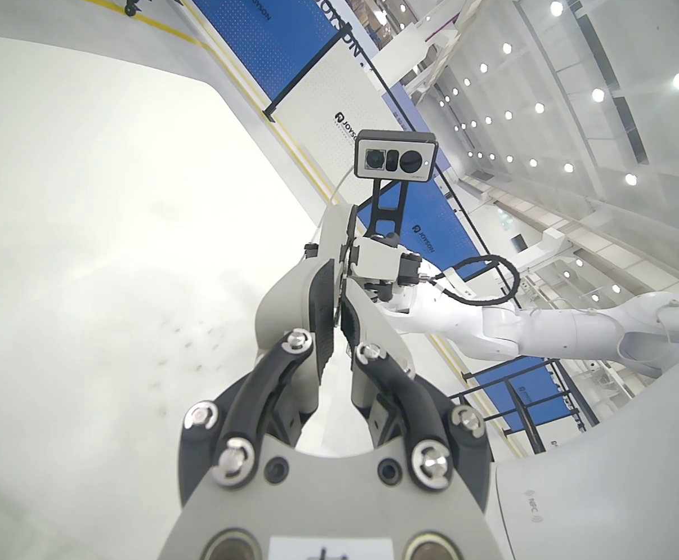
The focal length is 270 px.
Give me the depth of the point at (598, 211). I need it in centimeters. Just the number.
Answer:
613.8
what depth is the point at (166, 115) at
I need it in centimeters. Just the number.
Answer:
39.6
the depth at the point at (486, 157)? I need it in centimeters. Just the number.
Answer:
780.7
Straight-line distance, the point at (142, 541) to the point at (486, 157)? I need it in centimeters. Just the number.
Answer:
959.6
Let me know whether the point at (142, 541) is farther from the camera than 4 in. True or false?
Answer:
True.
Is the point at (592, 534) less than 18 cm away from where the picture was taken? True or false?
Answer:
False.
